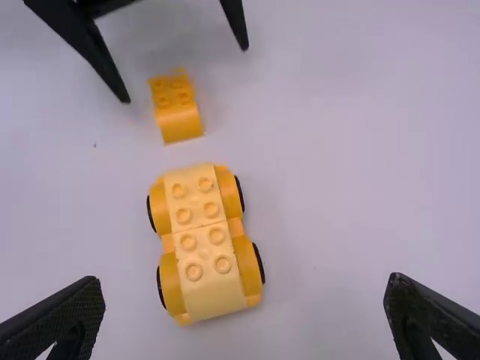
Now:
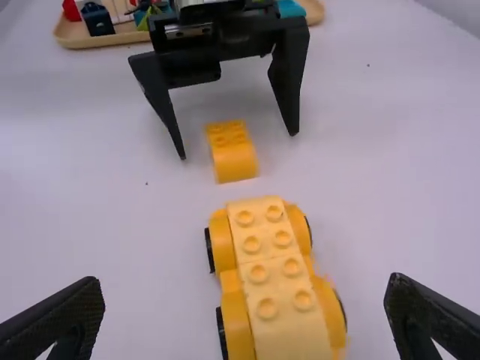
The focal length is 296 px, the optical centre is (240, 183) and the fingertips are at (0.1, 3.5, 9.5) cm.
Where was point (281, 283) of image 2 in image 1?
[206, 249]
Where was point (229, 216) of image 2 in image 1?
[165, 188]
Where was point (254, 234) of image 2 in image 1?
[185, 207]
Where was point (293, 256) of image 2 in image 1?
[218, 225]
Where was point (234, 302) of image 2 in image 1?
[170, 263]
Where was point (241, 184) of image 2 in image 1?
[187, 144]
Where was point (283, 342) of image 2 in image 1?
[206, 296]
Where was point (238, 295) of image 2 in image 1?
[173, 257]
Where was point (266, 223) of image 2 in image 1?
[197, 193]
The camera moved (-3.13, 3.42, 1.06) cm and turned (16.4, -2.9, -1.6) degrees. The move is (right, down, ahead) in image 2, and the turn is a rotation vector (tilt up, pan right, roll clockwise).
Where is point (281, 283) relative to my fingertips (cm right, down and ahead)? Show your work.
In image 1: (206, 249)
Lens distortion: small
Without the rotation = (206, 249) rotated by (-16.4, 2.9, 1.6) degrees = (215, 345)
Disparity in x = 215 - 281 = -66 px
Pixels from centre = 215 - 240 = -25 px
Depth = (focal length × move right - pixels from centre × move ahead) / disparity = (296 × (-3.13) - (-25) × 1.06) / (-66) = (-926.48 - (-26.5)) / (-66) = -899.98 / (-66) = 13.6 cm
Right of the camera = (x - centre x) × depth / focal length = (281 - 240) × 13.6 / 296 = 1.9 cm
Down from the camera = (y - centre y) × depth / focal length = (283 - 183) × 13.6 / 296 = 4.6 cm
Offset = (right, down, depth) - fingertips = (1.9, 4.6, 13.6) - (0.1, 3.5, 9.5) = (1.8, 1.1, 4.1) cm
Between the fingers? no
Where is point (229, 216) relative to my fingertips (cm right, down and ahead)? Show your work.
In image 1: (165, 188)
Lens distortion: small
Without the rotation = (165, 188) rotated by (-16.4, 2.9, 1.6) degrees = (176, 273)
Disparity in y = 273 - 216 = 57 px
Pixels from centre = 273 - 183 = 90 px
Depth = (focal length × move down - pixels from centre × move ahead) / disparity = (296 × 3.42 - 90 × 1.06) / 57 = (1012.32 - 95.4) / 57 = 916.92 / 57 = 16.1 cm
Right of the camera = (x - centre x) × depth / focal length = (229 - 240) × 16.1 / 296 = -0.6 cm
Down from the camera = (y - centre y) × depth / focal length = (216 - 183) × 16.1 / 296 = 1.8 cm
Offset = (right, down, depth) - fingertips = (-0.6, 1.8, 16.1) - (0.1, 3.5, 9.5) = (-0.7, -1.7, 6.6) cm
Between the fingers? no
